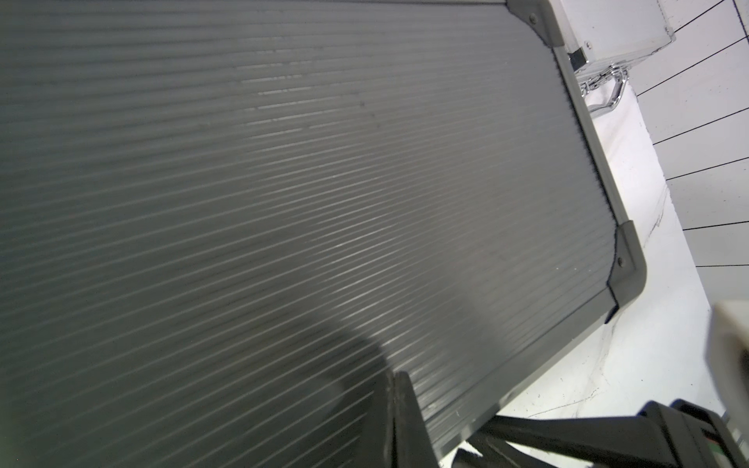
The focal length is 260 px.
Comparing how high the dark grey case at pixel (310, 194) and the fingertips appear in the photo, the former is higher.
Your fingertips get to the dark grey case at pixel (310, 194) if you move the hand 2.5 cm to the left, 5.7 cm up and 2.8 cm forward.
